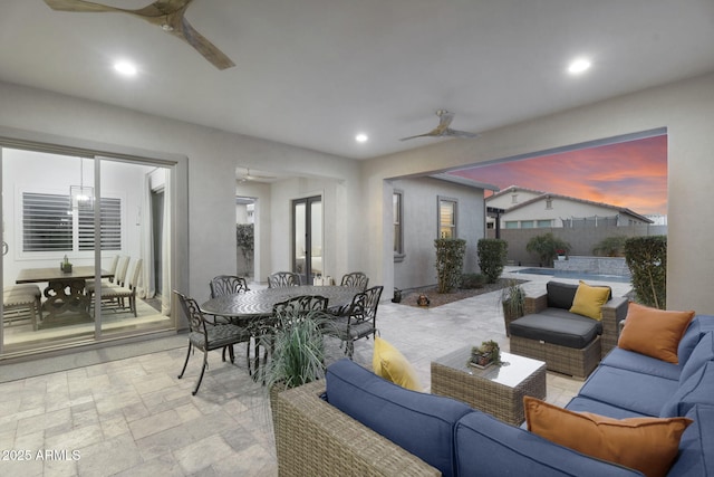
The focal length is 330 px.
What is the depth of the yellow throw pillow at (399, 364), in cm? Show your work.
Edge pixels: (372, 356), (423, 390)
Actual span: about 28.8 cm
Span in pixels = sqrt((423 - 372)^2 + (390 - 356)^2) = 61 px
Distance from the camera = focal length * actual span / span in pixels = 330 * 28.8 / 61 = 155.8 cm
